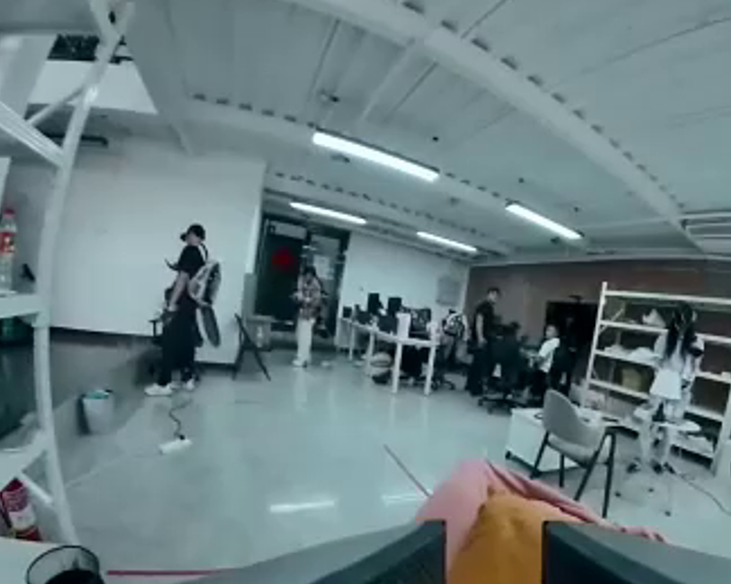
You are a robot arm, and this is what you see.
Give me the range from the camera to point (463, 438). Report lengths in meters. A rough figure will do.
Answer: 2.89 m.
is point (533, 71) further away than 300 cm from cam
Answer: Nope.
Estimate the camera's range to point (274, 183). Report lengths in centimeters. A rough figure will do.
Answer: 560 cm.
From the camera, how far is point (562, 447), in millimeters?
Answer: 1662 mm.
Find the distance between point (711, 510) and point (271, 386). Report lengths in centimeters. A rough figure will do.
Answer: 458 cm.
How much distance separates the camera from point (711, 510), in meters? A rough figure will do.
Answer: 1.25 m.
